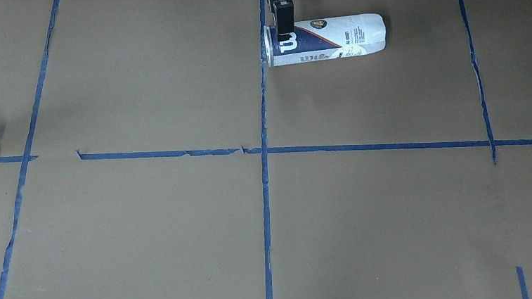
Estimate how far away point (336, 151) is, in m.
0.84
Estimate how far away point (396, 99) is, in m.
0.89
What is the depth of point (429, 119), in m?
0.87
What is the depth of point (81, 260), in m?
0.75
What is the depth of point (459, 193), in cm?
81.6
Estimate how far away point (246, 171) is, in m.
0.82
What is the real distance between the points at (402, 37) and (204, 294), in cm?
57.2
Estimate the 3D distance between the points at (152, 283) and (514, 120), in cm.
67.5
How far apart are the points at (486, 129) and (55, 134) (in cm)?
75.4
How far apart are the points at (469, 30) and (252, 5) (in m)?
0.43
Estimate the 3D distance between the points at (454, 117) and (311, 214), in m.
0.32
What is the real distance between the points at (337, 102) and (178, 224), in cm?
34.1
